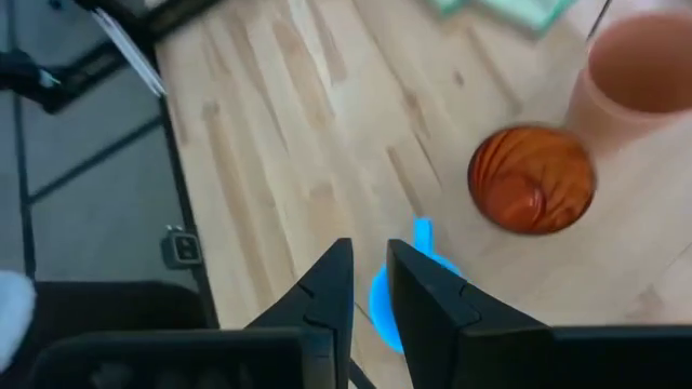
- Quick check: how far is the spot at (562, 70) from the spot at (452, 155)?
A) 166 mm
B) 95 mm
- A
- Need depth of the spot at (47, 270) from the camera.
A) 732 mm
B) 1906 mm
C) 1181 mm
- B
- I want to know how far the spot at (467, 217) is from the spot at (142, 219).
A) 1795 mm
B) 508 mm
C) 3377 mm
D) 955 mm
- A
